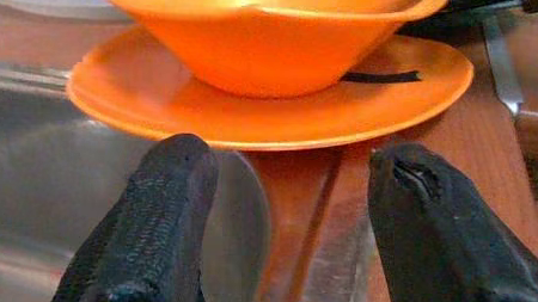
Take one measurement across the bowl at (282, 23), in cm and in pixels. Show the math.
True span ≈ 12.9 cm
Edges: (152, 34), (434, 12)
Span in the image = √((434 − 152)² + (34 − 12)²) = 283 px
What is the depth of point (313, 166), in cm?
21.8
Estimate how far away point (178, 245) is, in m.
0.067
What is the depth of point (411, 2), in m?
0.263
